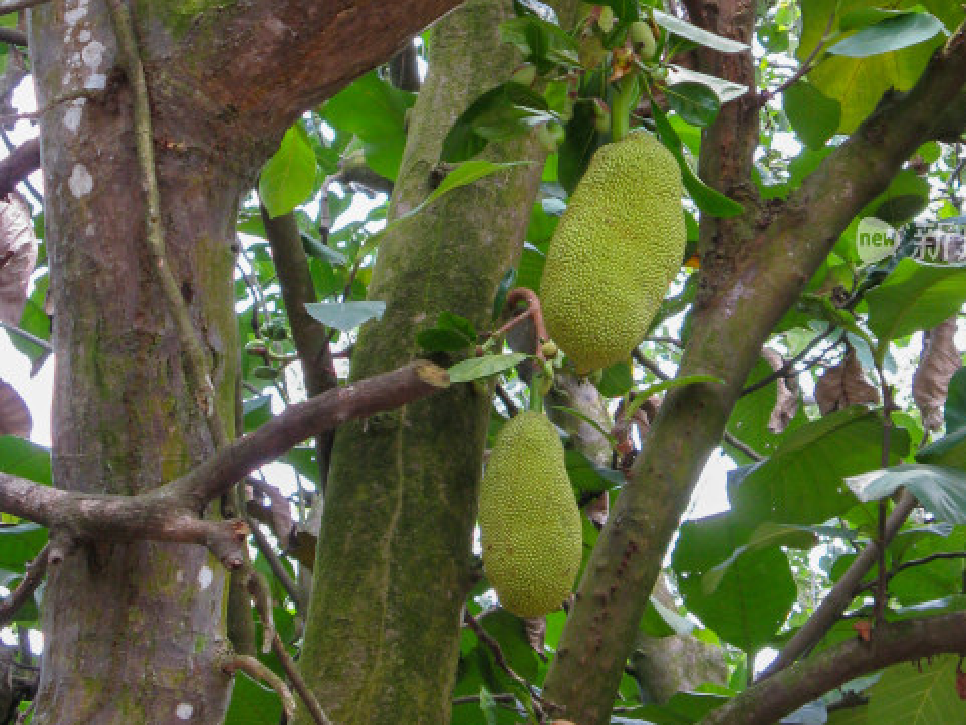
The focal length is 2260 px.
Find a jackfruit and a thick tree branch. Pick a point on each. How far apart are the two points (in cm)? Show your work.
Jackfruit: at (615, 252), depth ≈ 281.3 cm
Thick tree branch: at (770, 707), depth ≈ 288.0 cm
Gap across the image ≈ 61.4 cm
Depth gap = 288.0 - 281.3 = 6.7 cm
Distance = √(gap across the image² + depth gap²) = √(61.4² + 6.7²) = 61.8 cm
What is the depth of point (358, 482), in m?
2.78
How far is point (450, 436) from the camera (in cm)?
284.0
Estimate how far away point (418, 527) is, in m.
2.76
